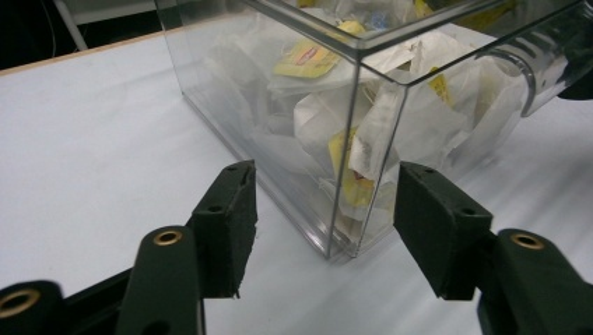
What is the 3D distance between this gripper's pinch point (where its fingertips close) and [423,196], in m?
0.037

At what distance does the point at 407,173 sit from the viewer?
0.095 meters

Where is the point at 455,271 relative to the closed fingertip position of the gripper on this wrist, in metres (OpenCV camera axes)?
(0.028, 0.019, -0.039)

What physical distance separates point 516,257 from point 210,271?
0.067 metres

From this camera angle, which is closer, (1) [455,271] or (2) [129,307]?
(2) [129,307]

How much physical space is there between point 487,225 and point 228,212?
6.1 cm

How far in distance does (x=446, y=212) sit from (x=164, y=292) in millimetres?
65

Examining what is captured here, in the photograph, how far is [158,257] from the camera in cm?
6.1

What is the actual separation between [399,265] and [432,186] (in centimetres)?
15.2

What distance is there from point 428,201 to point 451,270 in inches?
0.72

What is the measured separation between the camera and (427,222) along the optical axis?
0.272 ft

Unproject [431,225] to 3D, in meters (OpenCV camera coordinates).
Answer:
(0.036, 0.016, 0.081)

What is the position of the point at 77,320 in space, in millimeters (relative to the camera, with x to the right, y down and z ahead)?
(-43, 31, 60)

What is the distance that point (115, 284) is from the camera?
0.214 feet

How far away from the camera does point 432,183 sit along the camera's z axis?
87 millimetres

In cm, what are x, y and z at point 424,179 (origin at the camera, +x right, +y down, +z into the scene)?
(3.8, 0.4, 9.0)

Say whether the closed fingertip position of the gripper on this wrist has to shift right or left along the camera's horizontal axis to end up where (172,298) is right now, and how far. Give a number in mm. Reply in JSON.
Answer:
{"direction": "left", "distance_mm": 32}

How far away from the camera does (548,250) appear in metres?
0.062

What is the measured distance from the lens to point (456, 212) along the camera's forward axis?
0.236 feet

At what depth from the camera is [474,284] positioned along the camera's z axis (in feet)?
0.242

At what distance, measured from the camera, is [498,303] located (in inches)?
2.57

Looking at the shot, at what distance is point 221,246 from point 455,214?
0.185 ft

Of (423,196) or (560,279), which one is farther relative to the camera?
(423,196)

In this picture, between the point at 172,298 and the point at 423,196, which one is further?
the point at 423,196
